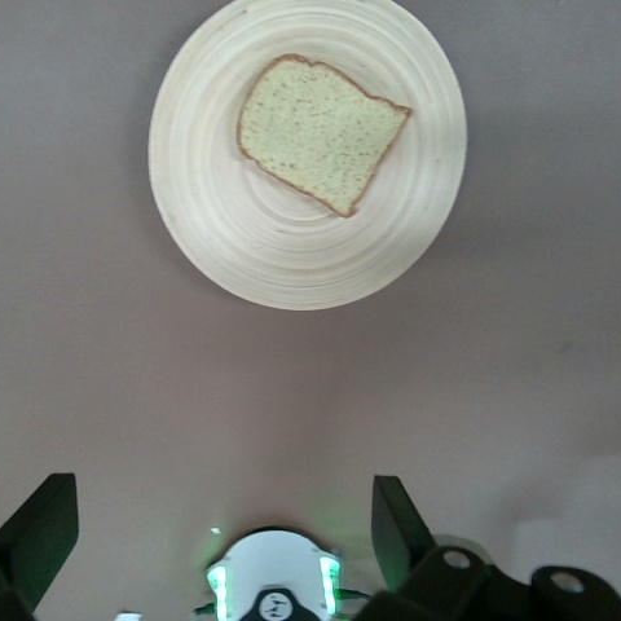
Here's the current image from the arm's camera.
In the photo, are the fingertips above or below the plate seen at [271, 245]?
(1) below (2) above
1

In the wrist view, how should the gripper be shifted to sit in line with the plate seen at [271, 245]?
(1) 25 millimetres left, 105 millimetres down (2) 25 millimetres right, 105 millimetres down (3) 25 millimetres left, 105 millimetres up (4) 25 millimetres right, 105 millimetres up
4

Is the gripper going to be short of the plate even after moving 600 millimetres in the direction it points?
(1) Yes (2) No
2

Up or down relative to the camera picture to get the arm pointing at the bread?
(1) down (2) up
2

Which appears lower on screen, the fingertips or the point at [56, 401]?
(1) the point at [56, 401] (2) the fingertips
2

